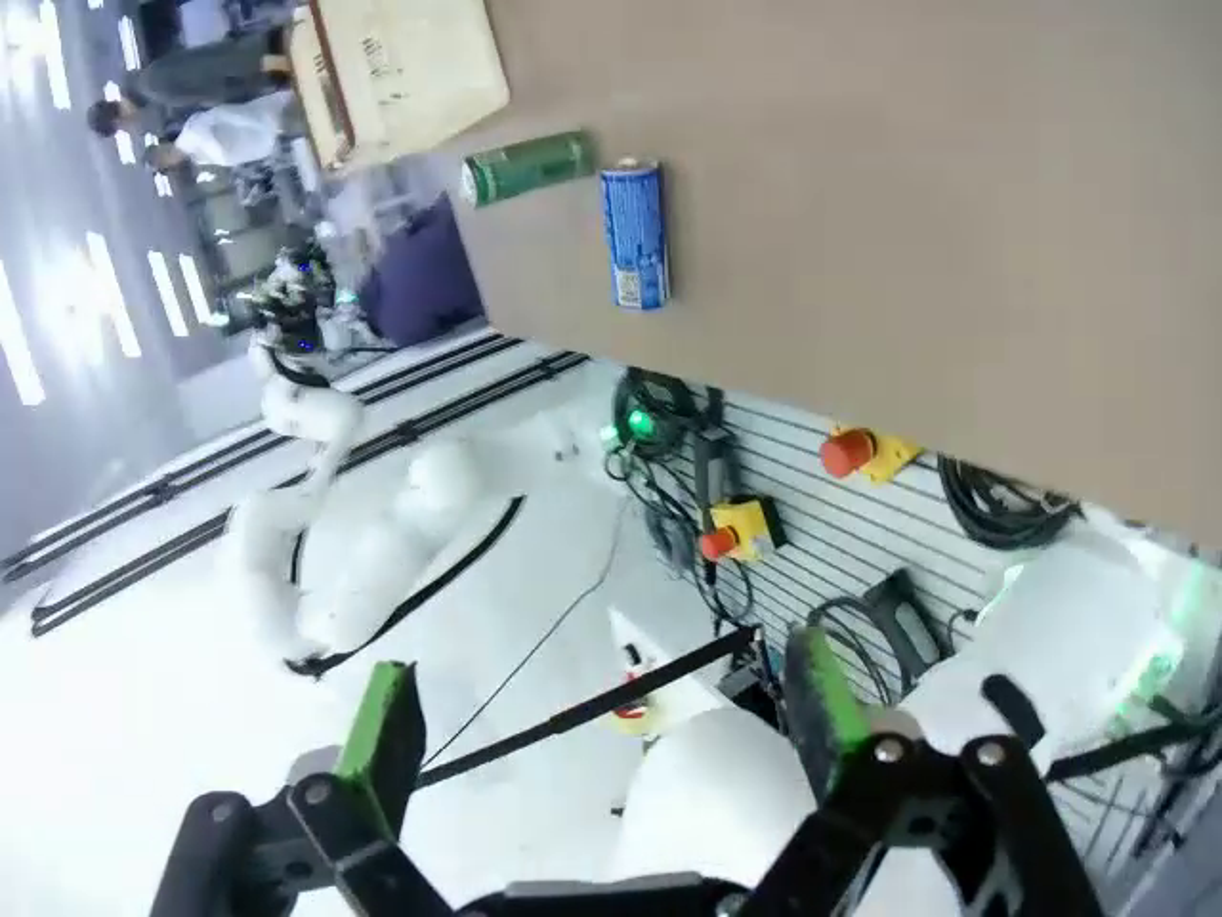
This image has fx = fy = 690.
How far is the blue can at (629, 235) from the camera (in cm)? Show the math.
Real size ~ 5.1 cm
Edges: (605, 237), (662, 233)
Size in pixels = sqrt((662 - 605)**2 + (237 - 233)**2) = 57 px
Depth = focal length * real size / size in pixels = 690 * 5.1 / 57 = 61.7 cm
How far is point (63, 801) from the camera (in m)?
1.307
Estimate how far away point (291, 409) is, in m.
1.131
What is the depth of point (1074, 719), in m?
0.367
